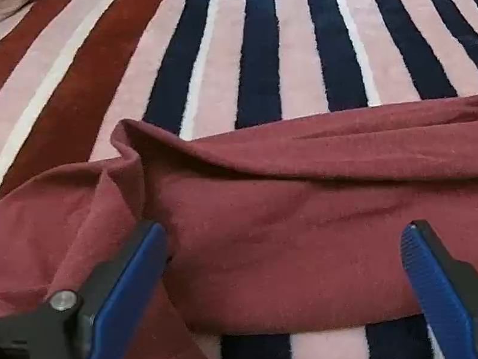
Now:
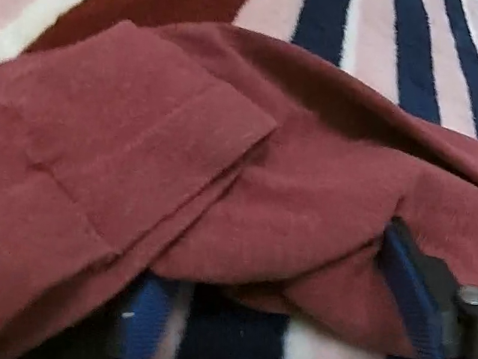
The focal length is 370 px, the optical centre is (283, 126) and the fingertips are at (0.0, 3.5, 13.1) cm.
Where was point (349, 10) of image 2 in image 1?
[195, 63]
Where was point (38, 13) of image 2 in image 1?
out of view
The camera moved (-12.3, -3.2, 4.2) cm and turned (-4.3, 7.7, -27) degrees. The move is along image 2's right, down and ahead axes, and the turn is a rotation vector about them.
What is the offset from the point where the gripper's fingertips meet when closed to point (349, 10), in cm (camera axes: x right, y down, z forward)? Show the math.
Same point in image 1: (195, 63)
Lens distortion: small
Corrected for the turn = (195, 63) rotated by (4.3, -7.7, 27) degrees = (188, -15)
Shift in x = 188 - 349 = -161 px
Pixels from centre = 188 - 283 = -95 px
Depth = (focal length * move right - pixels from centre * move ahead) / shift = (370 * (-12.3) - (-95) * 4.2) / (-161) = (-4551 - (-399)) / (-161) = -4152 / (-161) = 25.8 cm
Right of the camera ~ 4.8 cm
Down from the camera ~ -8.5 cm
Offset = (right, down, depth) - fingertips = (4.8, -8.5, 25.8) - (0.0, 3.5, 13.1) = (4.8, -12.0, 12.7) cm
Between the fingers? no
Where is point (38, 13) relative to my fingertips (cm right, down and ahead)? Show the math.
Same point in image 1: out of view, so can't triangulate
Depth ~ 14.1 cm
Right of the camera ~ -11.7 cm
Down from the camera ~ -5.4 cm
Offset = (right, down, depth) - fingertips = (-11.7, -5.4, 14.1) - (0.0, 3.5, 13.1) = (-11.7, -8.9, 1.0) cm
Between the fingers? no
